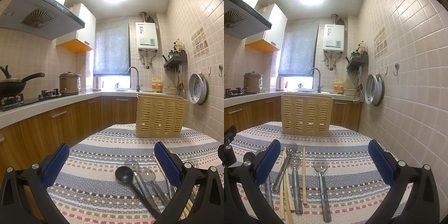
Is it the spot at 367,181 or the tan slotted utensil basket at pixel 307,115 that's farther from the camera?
Given the spot at 367,181 and the tan slotted utensil basket at pixel 307,115, the farther one from the lens is the tan slotted utensil basket at pixel 307,115.

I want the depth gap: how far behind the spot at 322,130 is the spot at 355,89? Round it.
Relative to the spot at 322,130, the spot at 355,89 is further back by 87 centimeters.

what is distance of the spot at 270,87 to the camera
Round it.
The depth of the spot at 270,87 is 150 centimeters.

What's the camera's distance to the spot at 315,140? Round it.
The distance from the camera to the spot at 315,140 is 36 centimeters.

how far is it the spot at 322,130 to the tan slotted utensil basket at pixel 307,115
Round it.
Measured point to point, the spot at 322,130 and the tan slotted utensil basket at pixel 307,115 are 8 centimeters apart.

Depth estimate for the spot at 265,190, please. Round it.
The camera's distance to the spot at 265,190 comes out to 12 centimeters.

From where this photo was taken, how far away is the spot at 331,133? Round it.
The estimated depth of the spot at 331,133 from the camera is 43 centimeters.

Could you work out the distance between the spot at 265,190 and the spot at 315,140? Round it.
The spot at 265,190 and the spot at 315,140 are 25 centimeters apart.

